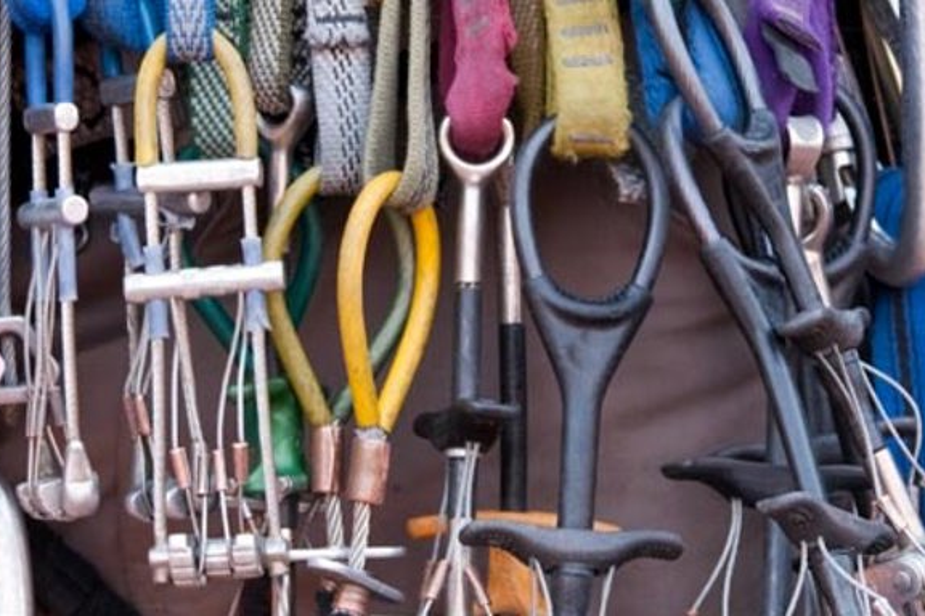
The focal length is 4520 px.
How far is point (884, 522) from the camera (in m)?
1.299
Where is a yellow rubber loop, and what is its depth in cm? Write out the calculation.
Pixel: (357, 312)
Opposite edges: (378, 429), (391, 172)
Size in the image = √((391 − 378)² + (429 − 172)²) = 257 px
Physical size ≈ 7.4 cm
Distance from the camera = focal length × physical size / size in the image = 4520 × 7.4 / 257 = 130.1 cm
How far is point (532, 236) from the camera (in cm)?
129.6
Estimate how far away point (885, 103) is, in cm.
138.5
